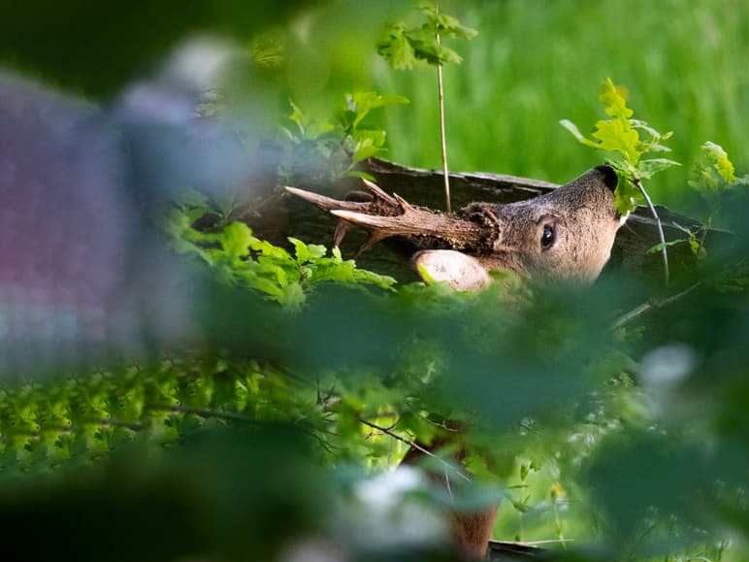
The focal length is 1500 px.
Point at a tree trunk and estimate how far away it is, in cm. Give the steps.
Location: (431, 196)
Endpoints: (243, 209), (720, 234)
Apparent size = √((720 - 243)² + (234 - 209)²) = 478 px
Real size ≈ 55.4 cm
Distance = focal length × real size / apparent size = 1500 × 55.4 / 478 = 173.8 cm
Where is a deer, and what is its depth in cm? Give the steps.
Location: (483, 249)
Endpoints: (455, 545), (508, 206)
Apparent size = √((508 - 455)² + (545 - 206)²) = 343 px
Real size ≈ 36.9 cm
Distance = focal length × real size / apparent size = 1500 × 36.9 / 343 = 161.4 cm
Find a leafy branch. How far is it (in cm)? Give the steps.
Location: (628, 153)
Endpoints: (602, 83), (667, 285)
Apparent size = √((667 - 602)² + (285 - 83)²) = 212 px
Real size ≈ 21.6 cm
Distance = focal length × real size / apparent size = 1500 × 21.6 / 212 = 152.8 cm
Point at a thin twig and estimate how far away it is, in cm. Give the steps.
Location: (413, 446)
Endpoints: (357, 417), (470, 479)
Apparent size = √((470 - 357)² + (479 - 417)²) = 129 px
Real size ≈ 11.5 cm
Distance = focal length × real size / apparent size = 1500 × 11.5 / 129 = 133.7 cm
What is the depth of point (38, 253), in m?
0.876
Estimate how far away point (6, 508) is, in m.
0.793
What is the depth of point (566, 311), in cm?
86.2
